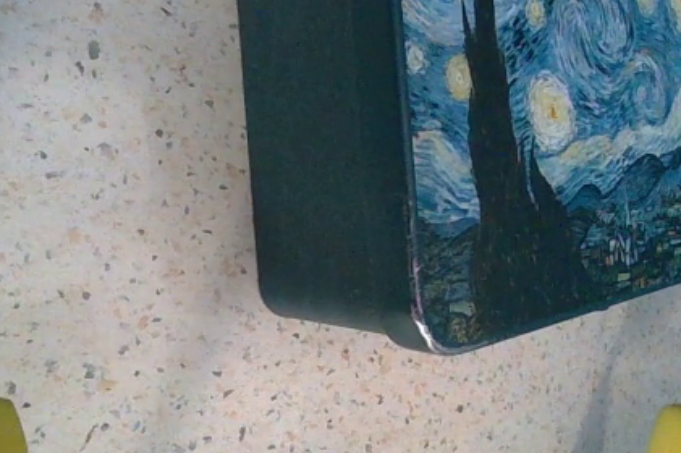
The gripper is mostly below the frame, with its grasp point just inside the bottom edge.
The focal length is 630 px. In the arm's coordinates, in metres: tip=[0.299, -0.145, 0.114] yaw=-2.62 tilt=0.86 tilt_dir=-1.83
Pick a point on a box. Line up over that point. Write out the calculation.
Box: at (474, 50)
Going straight down, the gripper lands at: (97, 354)
Gap right in the image ~ 0.067 m
Gap up in the image ~ 0.080 m
Image right, in the arm's axes = (cos(yaw), sin(yaw)) = (cos(-2.62), sin(-2.62)) = (-0.867, -0.498)
Image up, in the arm's axes = (-sin(yaw), cos(yaw)) = (0.498, -0.867)
Move = gap right * image right + gap up * image up = 0.067 * (-0.867, -0.498) + 0.080 * (0.498, -0.867) = (-0.018, -0.103) m
Goal = tip + move = (0.299, -0.145) + (-0.018, -0.103) = (0.281, -0.248) m
Distance to move = sqrt((-0.018)**2 + (-0.103)**2) = 0.105 m
Already lined up (within 0.02 m)? 0.105 >= 0.02, so no
